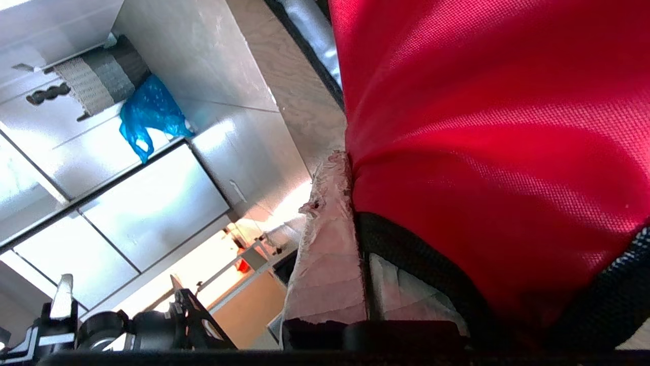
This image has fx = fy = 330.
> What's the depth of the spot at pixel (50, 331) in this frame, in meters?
0.542 m
